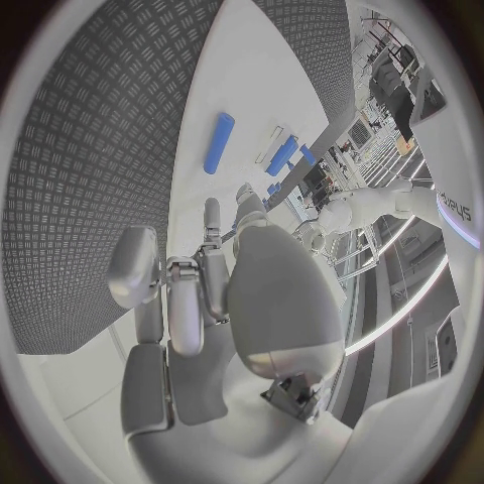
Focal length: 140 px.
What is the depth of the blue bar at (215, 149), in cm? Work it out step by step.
Actual span ≈ 5.0 cm
Opposite edges: (208, 172), (227, 114)
Span in the image = √((227 - 208)² + (172 - 114)²) = 61 px
Depth = focal length · actual span / span in the image = 140 · 5.0 / 61 = 11.5 cm
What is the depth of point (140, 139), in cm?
7.5
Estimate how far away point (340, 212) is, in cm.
36.1
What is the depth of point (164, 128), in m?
0.083
